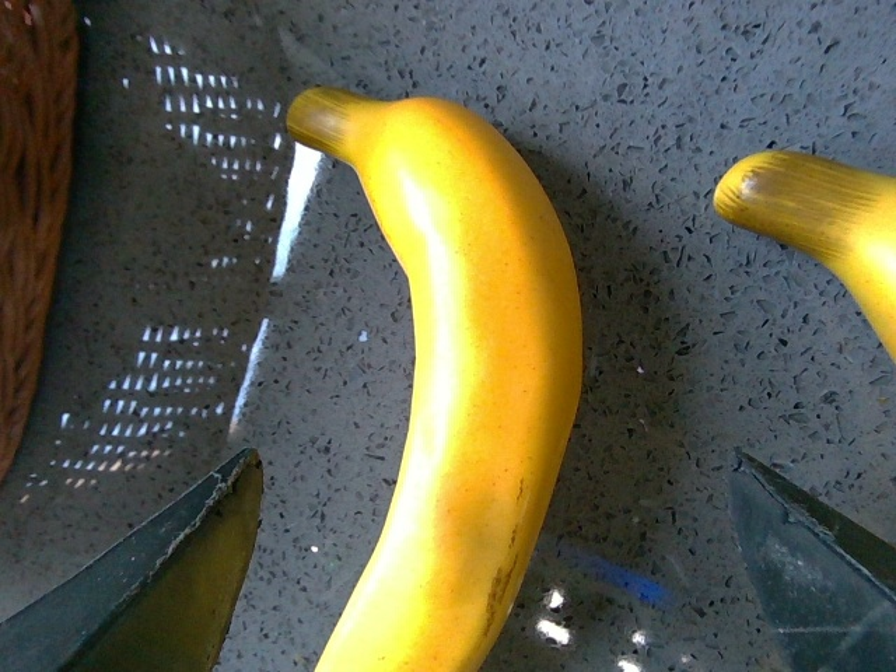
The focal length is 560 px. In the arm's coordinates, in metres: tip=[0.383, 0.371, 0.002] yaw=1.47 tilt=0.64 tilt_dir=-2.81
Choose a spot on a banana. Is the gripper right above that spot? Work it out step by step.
Banana: pixel (468, 220)
Where the gripper would land: (501, 460)
Offset right in the image ~ -0.007 m
Offset up in the image ~ 0.048 m
Image right, in the arm's axes = (cos(yaw), sin(yaw)) = (cos(1.47), sin(1.47)) = (0.101, 0.995)
Image up, in the arm's axes = (-sin(yaw), cos(yaw)) = (-0.995, 0.101)
Move = offset right * image right + offset up * image up = -0.007 * (0.101, 0.995) + 0.048 * (-0.995, 0.101) = (-0.048, -0.002) m
Goal = tip + move = (0.383, 0.371) + (-0.048, -0.002) = (0.335, 0.369) m
Length of the move = sqrt((-0.048)**2 + (-0.002)**2) = 0.048 m
Lined up (within 0.02 m)? 0.048 >= 0.02, so no
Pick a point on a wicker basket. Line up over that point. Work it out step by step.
Wicker basket: pixel (38, 38)
Where the gripper would land: (501, 460)
Offset right in the image ~ -0.137 m
Offset up in the image ~ 0.111 m
Image right, in the arm's axes = (cos(yaw), sin(yaw)) = (cos(1.47), sin(1.47)) = (0.101, 0.995)
Image up, in the arm's axes = (-sin(yaw), cos(yaw)) = (-0.995, 0.101)
Move = offset right * image right + offset up * image up = -0.137 * (0.101, 0.995) + 0.111 * (-0.995, 0.101) = (-0.124, -0.125) m
Goal = tip + move = (0.383, 0.371) + (-0.124, -0.125) = (0.259, 0.246) m
Length of the move = sqrt((-0.124)**2 + (-0.125)**2) = 0.176 m
Lined up to begin with (within 0.02 m)? 0.176 >= 0.02, so no
